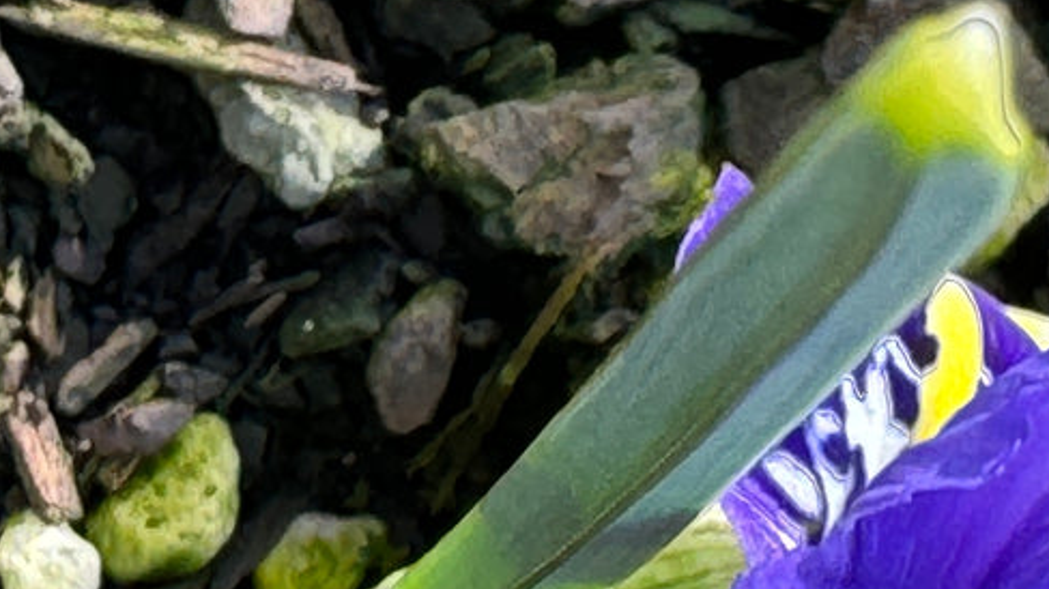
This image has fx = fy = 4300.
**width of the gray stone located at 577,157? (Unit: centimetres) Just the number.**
0.8

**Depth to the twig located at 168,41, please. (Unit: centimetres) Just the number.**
18.4

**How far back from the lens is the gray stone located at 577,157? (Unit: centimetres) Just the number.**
18.9

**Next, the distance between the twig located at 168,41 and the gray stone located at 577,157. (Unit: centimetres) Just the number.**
1.9

